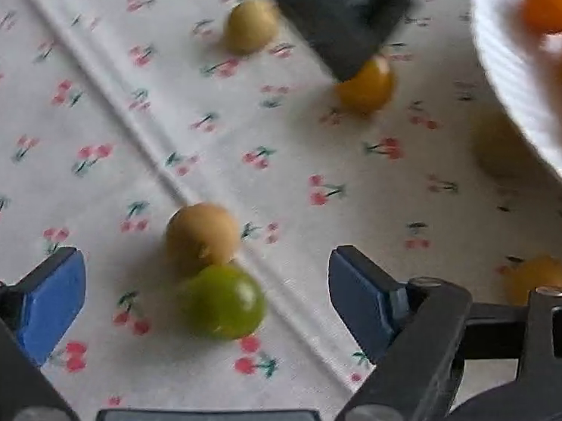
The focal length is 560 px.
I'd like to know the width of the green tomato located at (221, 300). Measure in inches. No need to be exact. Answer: Around 1 inch, I'd say.
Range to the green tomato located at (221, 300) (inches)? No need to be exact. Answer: Somewhere near 7 inches.
